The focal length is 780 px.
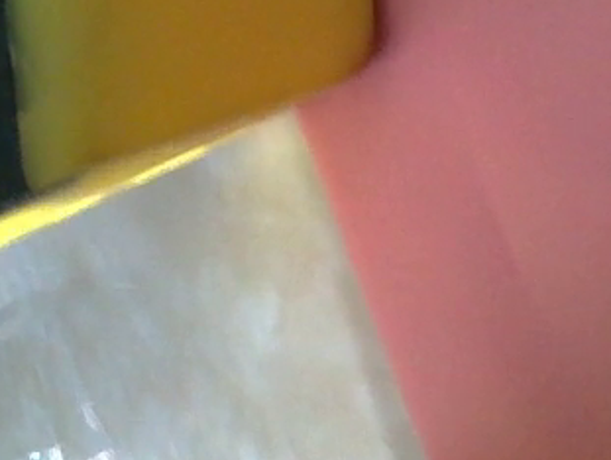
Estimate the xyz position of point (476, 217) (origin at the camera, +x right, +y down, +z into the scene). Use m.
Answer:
(0.018, -0.001, 0.078)

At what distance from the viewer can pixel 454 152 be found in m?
0.079

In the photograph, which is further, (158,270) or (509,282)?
(158,270)

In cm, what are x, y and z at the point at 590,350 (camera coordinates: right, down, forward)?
(2.7, 1.1, 6.9)

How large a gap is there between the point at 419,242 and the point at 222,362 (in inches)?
2.02

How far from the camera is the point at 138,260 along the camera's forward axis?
5.64 inches

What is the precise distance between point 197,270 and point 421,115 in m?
0.057

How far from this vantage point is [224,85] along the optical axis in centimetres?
7.0

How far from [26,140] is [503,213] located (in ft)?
0.141

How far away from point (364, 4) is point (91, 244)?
0.309 feet

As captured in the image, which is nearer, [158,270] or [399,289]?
[399,289]

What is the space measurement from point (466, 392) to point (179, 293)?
0.063 meters

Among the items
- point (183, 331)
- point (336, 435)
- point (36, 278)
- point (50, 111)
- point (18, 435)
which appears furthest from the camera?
point (18, 435)

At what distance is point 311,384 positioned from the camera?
107 millimetres

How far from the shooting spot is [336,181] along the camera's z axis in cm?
9.5

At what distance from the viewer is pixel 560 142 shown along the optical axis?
6.9cm

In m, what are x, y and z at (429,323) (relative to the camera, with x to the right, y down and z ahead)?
(0.014, 0.011, 0.086)

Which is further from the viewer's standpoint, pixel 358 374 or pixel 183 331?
pixel 183 331

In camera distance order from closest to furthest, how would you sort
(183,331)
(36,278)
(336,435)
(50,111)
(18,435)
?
(50,111) → (336,435) → (183,331) → (36,278) → (18,435)

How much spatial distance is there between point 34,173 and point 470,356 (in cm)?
4.6

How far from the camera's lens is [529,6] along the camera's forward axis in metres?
0.069

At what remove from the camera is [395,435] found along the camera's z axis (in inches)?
3.70

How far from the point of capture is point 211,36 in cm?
6.9
